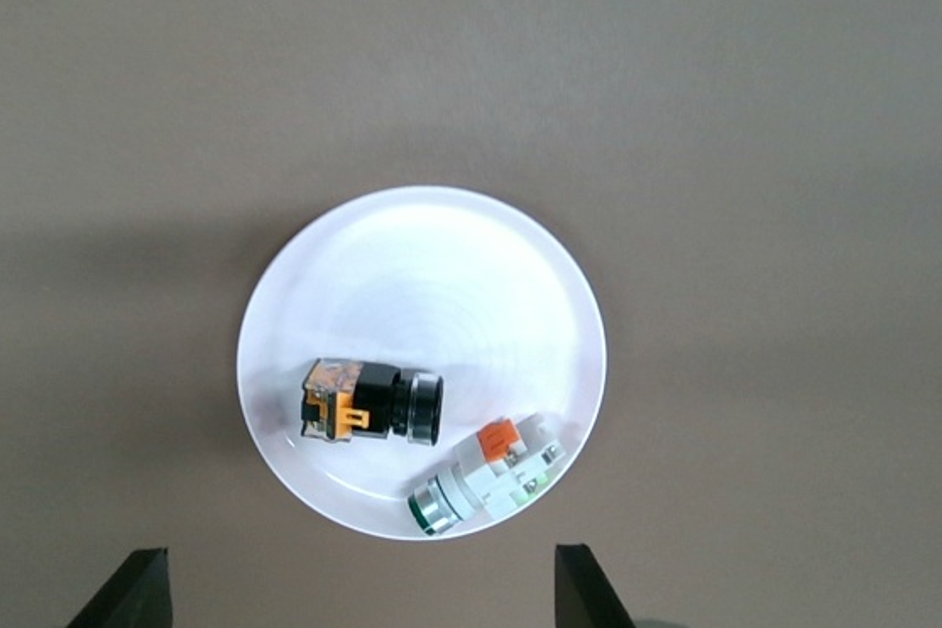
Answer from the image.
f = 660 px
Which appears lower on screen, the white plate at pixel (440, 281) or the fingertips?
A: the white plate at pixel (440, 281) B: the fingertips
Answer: B
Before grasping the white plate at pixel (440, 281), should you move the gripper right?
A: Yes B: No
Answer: A
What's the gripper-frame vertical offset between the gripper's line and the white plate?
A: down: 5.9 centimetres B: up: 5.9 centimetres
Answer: B
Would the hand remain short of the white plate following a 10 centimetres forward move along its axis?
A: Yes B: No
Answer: A
